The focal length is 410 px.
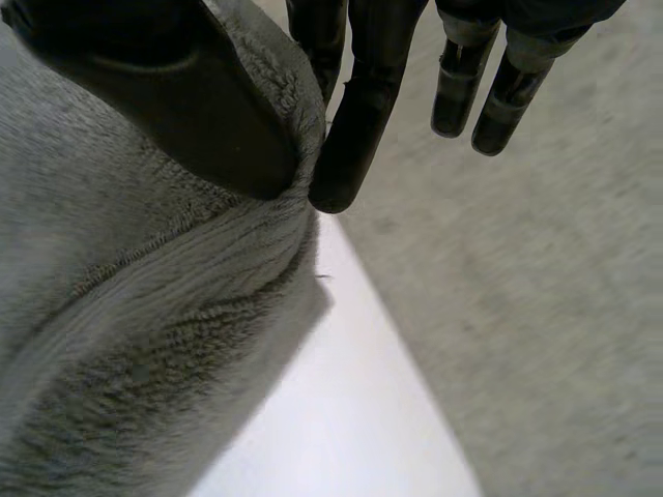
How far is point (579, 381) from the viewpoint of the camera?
554 mm

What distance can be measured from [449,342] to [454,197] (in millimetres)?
225

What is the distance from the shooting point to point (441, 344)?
64.1 cm

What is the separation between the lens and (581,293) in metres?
0.548

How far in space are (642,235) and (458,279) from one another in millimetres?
238

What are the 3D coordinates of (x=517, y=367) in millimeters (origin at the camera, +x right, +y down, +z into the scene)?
(276, 178, 591)

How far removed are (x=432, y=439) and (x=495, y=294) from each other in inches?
8.93

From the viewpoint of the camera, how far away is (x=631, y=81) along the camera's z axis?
20.13 inches

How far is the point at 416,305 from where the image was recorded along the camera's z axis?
65.8 centimetres

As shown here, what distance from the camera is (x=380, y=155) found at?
2.212 feet

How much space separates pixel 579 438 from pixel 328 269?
0.418 meters

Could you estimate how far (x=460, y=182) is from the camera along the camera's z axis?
24.28 inches

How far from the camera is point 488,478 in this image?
0.616 metres

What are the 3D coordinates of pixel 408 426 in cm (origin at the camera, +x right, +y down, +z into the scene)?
(10.7, 24.0, 53.8)

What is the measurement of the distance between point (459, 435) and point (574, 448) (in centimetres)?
15.6

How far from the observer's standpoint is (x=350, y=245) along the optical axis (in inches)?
27.62

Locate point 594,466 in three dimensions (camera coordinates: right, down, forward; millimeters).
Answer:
(363, 302, 551)

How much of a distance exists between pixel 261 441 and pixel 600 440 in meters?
0.486
